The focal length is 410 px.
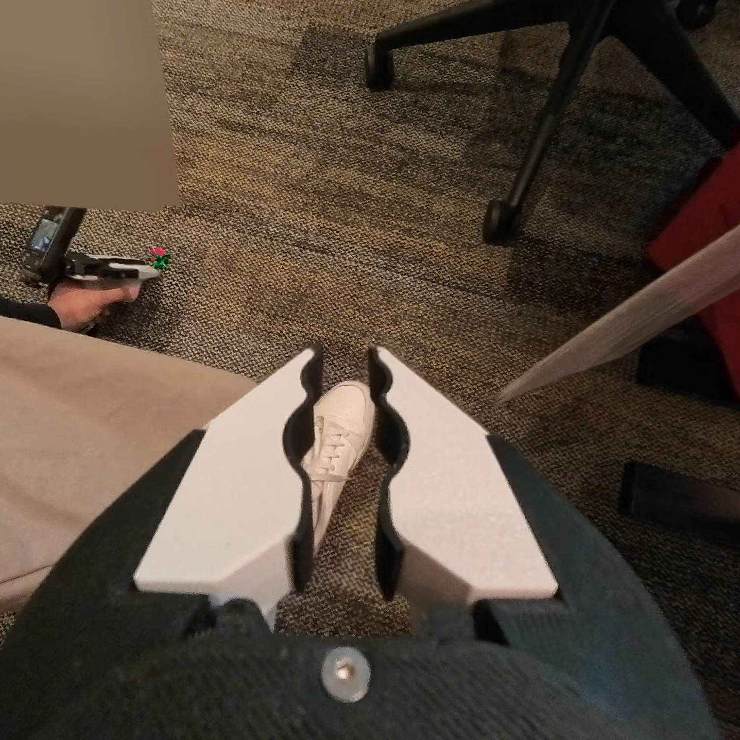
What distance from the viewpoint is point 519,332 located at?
0.693 m

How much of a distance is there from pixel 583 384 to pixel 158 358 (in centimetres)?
61.4

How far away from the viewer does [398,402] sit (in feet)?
0.343

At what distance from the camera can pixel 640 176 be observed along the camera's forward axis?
786 millimetres

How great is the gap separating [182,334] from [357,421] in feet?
1.093

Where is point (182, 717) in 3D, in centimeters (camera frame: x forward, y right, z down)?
(4.3, -2.1, 3.9)

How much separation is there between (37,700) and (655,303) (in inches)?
14.27

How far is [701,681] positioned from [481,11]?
1.026 metres

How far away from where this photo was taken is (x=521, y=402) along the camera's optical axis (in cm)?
65.9

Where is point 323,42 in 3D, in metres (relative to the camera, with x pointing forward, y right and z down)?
(0.861, -0.098, -0.654)

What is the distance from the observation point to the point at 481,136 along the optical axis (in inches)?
31.61

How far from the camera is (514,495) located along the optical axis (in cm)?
7.9

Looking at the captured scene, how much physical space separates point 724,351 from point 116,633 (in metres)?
0.770

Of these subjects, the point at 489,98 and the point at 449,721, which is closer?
the point at 449,721

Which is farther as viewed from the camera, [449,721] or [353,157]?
[353,157]

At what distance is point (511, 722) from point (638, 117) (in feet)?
3.429

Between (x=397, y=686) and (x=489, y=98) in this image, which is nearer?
(x=397, y=686)

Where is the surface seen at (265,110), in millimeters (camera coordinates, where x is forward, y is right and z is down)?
(808, -204, -493)

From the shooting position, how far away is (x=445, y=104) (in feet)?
2.703

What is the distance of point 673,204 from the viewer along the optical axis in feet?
2.528

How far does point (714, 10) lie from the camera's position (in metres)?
0.871
